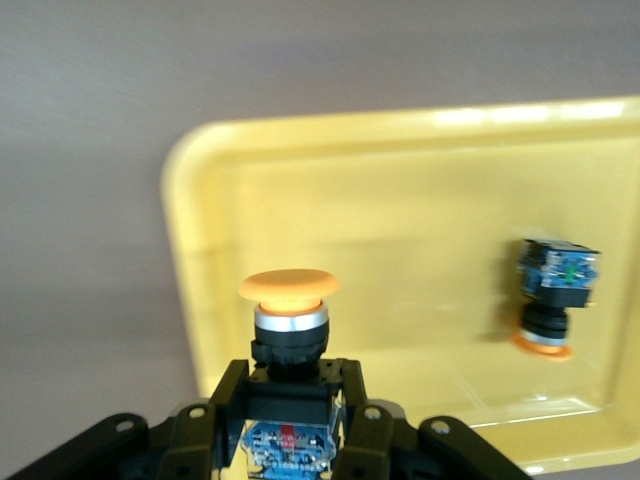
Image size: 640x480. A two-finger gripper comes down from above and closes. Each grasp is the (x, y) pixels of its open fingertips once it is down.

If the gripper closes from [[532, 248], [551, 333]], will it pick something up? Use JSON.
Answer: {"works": false, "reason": "too_narrow"}

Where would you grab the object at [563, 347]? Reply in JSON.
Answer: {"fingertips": [[491, 289], [600, 268]]}

